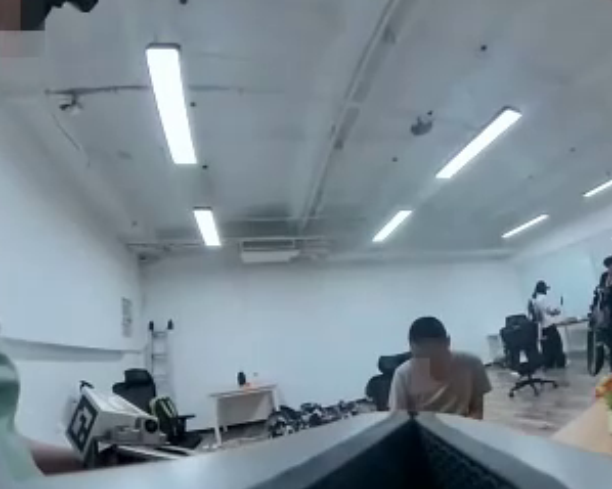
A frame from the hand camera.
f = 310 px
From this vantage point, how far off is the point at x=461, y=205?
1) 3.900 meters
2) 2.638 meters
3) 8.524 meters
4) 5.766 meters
4)
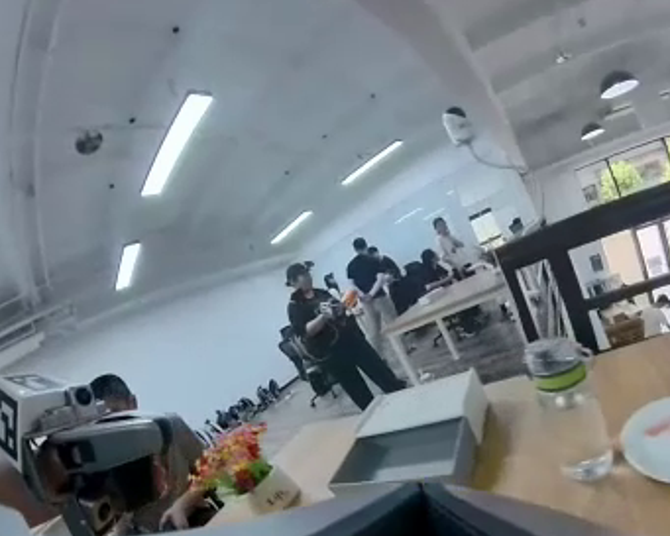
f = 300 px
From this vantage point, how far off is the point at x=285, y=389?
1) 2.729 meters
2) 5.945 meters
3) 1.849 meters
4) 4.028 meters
2)
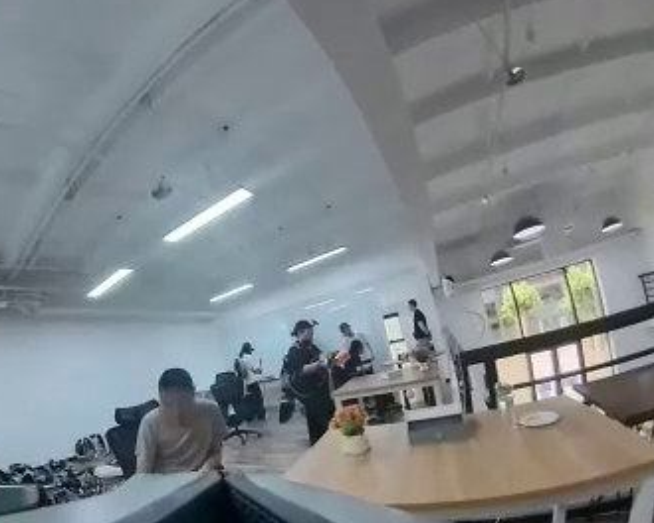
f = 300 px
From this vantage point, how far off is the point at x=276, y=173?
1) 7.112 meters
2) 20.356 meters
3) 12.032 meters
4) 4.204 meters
4)
